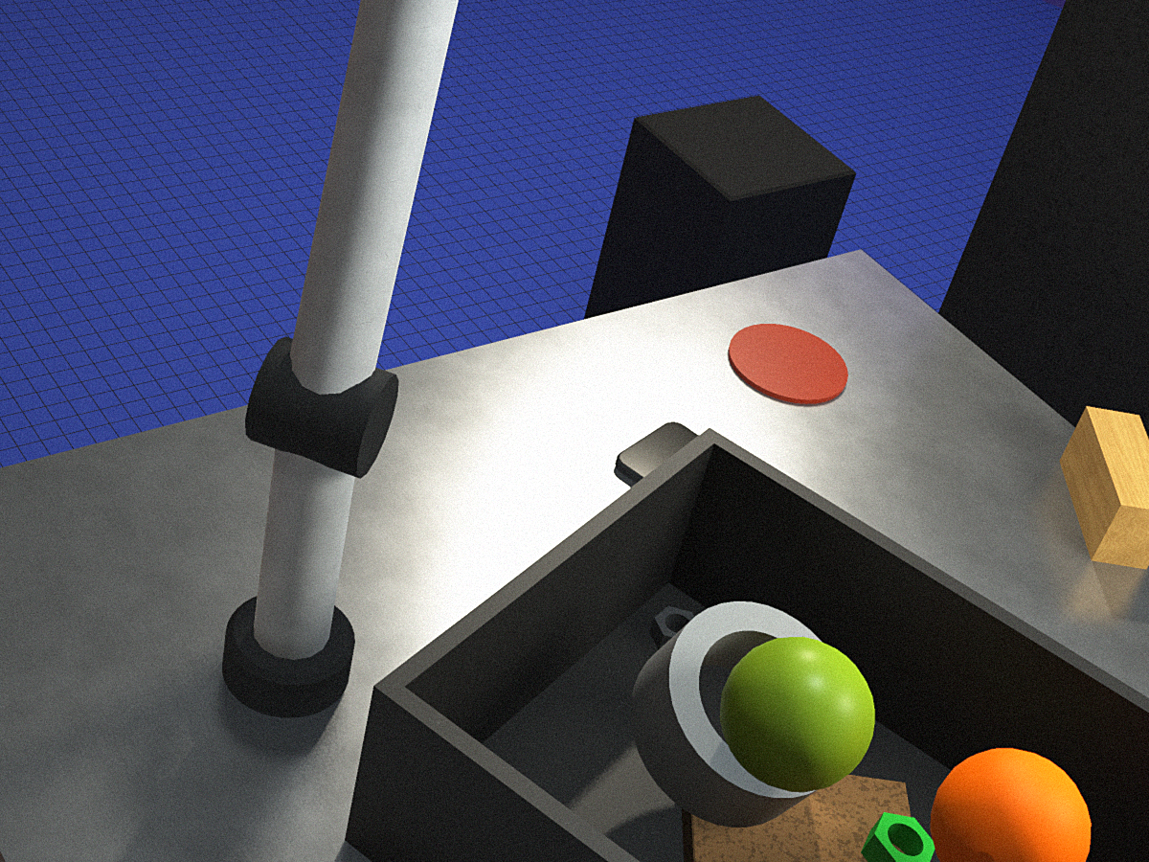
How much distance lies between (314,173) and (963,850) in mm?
2241

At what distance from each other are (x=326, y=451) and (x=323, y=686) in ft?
0.552

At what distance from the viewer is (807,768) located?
0.842m

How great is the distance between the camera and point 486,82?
3.251 meters

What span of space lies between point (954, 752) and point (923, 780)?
2.4cm

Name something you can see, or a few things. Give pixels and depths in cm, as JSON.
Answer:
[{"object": "nut", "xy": [900, 837], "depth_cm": 93.5}]

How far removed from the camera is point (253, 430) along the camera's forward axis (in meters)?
0.846

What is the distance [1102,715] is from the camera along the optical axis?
94.1cm

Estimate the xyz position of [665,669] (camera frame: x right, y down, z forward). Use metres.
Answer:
(0.048, 0.125, 0.905)

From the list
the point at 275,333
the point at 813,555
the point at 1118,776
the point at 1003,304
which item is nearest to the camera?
the point at 1118,776

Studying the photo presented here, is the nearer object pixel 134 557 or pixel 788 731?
pixel 788 731

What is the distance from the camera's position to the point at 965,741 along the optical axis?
1007 millimetres

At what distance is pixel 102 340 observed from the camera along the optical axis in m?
2.448

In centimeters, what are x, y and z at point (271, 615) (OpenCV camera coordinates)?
(-16.2, 9.9, 92.8)

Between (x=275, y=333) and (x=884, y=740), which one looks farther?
(x=275, y=333)

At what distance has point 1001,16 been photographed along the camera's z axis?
3981mm

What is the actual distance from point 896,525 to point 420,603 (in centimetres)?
35.0

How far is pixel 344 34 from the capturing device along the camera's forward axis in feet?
10.780
